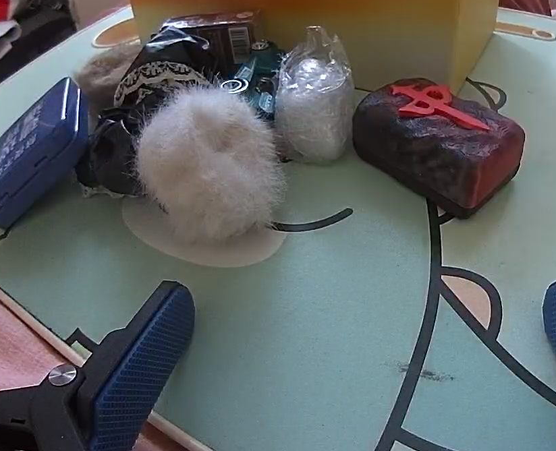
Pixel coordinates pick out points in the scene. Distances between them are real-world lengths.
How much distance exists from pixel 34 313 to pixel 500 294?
16.3 centimetres

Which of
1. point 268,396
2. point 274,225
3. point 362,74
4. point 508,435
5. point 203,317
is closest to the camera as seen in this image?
point 508,435

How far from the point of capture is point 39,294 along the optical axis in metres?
0.144

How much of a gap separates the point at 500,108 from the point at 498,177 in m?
0.071

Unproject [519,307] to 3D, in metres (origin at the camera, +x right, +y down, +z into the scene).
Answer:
(0.071, 0.027, 0.109)

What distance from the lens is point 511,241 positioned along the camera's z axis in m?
0.126

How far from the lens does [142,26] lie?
272mm

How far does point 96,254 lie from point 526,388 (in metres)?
0.153

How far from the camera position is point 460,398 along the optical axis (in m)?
0.096

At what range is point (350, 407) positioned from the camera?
101 mm

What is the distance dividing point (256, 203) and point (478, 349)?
0.077 meters

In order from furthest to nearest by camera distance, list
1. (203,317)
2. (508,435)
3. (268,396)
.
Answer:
(203,317) > (268,396) > (508,435)

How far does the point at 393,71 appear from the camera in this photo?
0.637 ft

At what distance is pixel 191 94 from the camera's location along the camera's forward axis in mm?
139

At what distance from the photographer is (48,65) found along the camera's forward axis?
0.327 metres

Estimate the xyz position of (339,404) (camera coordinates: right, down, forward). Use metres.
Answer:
(0.014, 0.048, 0.103)

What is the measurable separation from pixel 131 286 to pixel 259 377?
5.8 centimetres

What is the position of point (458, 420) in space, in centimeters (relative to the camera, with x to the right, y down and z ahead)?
(4.3, 5.2, 9.2)

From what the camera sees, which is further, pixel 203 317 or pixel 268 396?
pixel 203 317

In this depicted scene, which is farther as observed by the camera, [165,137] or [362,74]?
[362,74]

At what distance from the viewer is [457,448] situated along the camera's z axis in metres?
0.087

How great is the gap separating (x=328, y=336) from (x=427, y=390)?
0.105 ft

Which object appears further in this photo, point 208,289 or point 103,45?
point 103,45
